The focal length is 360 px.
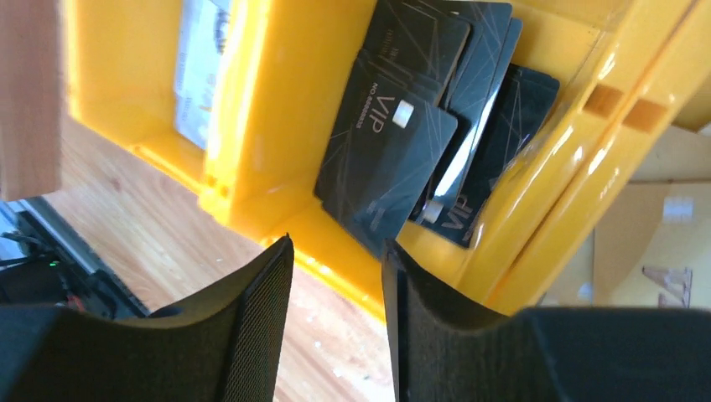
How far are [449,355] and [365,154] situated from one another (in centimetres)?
14.4

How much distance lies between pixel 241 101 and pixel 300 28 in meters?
0.037

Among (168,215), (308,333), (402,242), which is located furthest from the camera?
(168,215)

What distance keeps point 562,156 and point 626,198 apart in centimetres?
7.2

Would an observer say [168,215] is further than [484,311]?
Yes

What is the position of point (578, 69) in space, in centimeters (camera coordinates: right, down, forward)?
(9.4, -5.4, 14.8)

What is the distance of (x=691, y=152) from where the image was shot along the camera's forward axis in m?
0.134

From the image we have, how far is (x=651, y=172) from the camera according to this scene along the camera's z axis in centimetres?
14.0

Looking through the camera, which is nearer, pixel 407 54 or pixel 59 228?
pixel 407 54

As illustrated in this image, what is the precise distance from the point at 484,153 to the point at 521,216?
0.066 meters

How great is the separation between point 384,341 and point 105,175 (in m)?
0.313

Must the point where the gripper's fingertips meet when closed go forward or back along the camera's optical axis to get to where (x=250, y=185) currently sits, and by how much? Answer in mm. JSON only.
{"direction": "forward", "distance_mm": 19}

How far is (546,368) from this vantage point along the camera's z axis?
0.035 meters

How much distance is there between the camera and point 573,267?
0.531 ft

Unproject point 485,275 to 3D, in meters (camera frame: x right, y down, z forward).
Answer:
(0.044, 0.025, 0.118)

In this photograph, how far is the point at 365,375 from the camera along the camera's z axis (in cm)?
26.3

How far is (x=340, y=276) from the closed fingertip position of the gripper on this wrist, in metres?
0.047

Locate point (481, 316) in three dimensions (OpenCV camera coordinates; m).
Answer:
(0.026, 0.023, 0.071)

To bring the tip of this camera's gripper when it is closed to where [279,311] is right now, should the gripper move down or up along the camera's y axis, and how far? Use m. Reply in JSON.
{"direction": "down", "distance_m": 0.021}

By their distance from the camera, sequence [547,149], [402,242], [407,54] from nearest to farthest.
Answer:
[547,149] < [407,54] < [402,242]

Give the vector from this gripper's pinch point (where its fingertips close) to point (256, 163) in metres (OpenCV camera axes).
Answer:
(-0.037, -0.035, 0.013)

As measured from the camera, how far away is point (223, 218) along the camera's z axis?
0.550 feet

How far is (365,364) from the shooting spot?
260mm

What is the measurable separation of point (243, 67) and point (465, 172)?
10.7 cm

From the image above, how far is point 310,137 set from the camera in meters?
0.189

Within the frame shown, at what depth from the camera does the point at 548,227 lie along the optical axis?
0.103 meters

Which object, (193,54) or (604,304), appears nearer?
(604,304)
